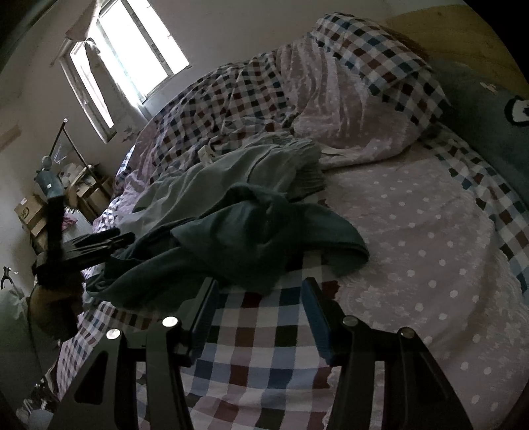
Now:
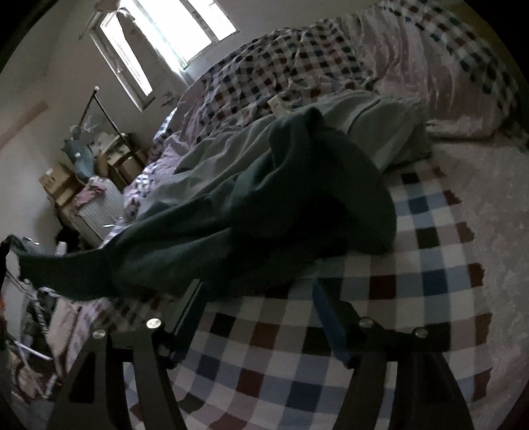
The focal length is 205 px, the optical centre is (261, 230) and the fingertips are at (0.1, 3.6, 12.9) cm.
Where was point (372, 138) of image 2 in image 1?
[265, 183]
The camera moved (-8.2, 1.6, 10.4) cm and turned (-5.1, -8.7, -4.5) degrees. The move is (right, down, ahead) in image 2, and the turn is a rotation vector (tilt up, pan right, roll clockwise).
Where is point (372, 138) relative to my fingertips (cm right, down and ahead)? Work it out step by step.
In image 1: (265, 183)
Lens distortion: too large to triangulate
Estimated depth ≈ 21.6 cm
Right of the camera ≈ 14.4 cm
Down from the camera ≈ -11.9 cm
From the fingertips = (right, down, depth) - fingertips = (14.4, -11.9, 21.6) - (0.1, 3.6, 12.9) = (14.3, -15.5, 8.7) cm
Would the fingertips close on that exact spot? no
